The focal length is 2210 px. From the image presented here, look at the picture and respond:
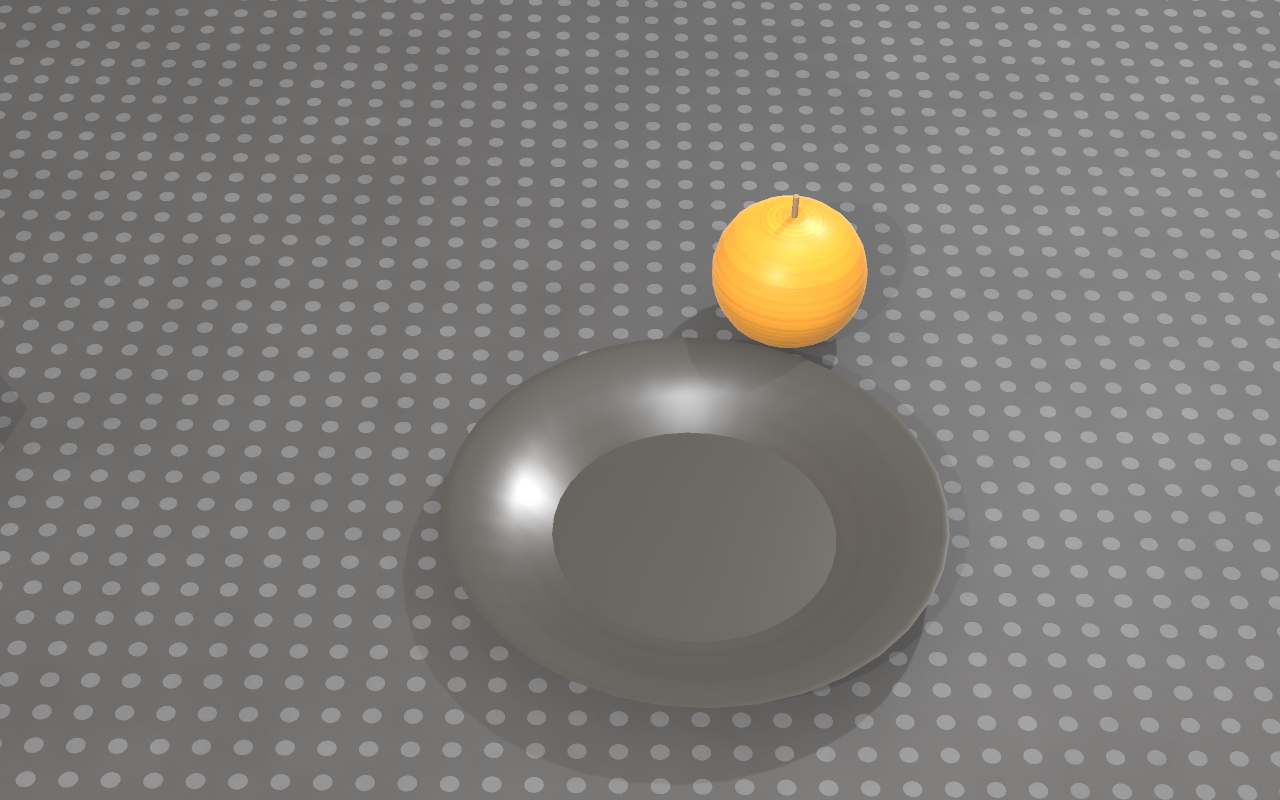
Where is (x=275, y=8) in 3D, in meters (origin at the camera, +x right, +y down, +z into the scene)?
(-0.177, -0.190, 1.074)

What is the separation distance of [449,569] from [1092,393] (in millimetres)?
271

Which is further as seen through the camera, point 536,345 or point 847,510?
point 536,345

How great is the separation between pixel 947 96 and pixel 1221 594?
12.40 inches

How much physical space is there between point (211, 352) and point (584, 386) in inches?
6.12

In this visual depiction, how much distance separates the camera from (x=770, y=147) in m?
1.00

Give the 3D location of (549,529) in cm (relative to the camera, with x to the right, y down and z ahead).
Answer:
(-3.4, 4.8, 82.3)

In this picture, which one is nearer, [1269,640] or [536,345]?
[1269,640]

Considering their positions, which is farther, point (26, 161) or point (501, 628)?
point (26, 161)

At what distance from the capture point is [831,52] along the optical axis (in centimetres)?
105.8

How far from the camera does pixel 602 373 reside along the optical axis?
2.854 ft

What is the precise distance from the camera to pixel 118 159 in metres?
0.99

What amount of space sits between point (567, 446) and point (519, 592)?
0.08m

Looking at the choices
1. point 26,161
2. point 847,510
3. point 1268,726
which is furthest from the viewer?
point 26,161

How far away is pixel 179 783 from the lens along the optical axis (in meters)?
0.74

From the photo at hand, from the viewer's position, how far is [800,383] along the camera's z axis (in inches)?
34.19

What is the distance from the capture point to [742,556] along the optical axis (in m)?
0.82

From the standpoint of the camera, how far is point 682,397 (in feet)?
2.85

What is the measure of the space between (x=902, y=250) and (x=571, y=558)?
9.09 inches

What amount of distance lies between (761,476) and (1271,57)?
1.273 feet

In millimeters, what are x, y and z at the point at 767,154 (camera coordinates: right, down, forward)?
(58, -111, 999)

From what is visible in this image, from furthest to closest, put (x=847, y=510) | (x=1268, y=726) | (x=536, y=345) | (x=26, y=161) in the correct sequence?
(x=26, y=161)
(x=536, y=345)
(x=847, y=510)
(x=1268, y=726)

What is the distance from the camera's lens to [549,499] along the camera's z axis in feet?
2.73
